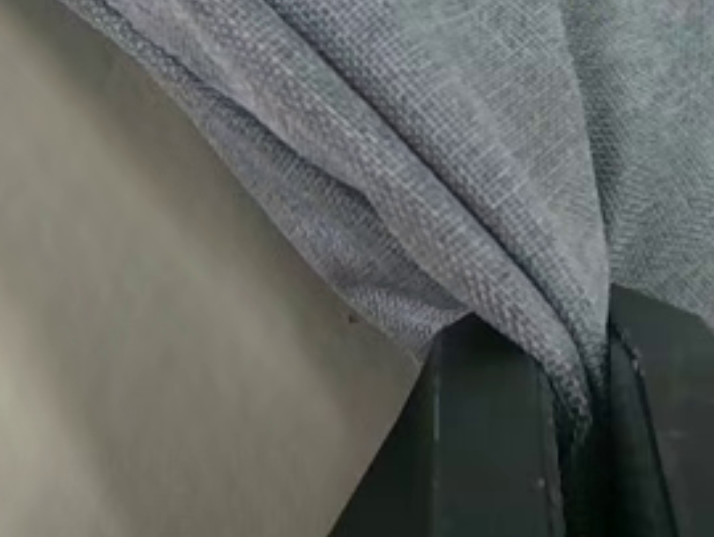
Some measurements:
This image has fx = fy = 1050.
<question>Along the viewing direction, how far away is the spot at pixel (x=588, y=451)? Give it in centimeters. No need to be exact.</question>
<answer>Close to 8 cm.</answer>
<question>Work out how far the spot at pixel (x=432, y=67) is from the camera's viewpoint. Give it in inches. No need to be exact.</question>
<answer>About 3 in.</answer>
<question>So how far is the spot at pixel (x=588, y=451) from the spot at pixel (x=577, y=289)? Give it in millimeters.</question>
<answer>Straight line: 12 mm.</answer>
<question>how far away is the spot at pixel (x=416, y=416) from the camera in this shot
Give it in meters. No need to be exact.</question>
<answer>Estimated at 0.07 m.</answer>
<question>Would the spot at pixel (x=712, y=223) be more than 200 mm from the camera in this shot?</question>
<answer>Nope.</answer>
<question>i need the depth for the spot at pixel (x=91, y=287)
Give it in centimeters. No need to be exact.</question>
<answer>12 cm from the camera.</answer>
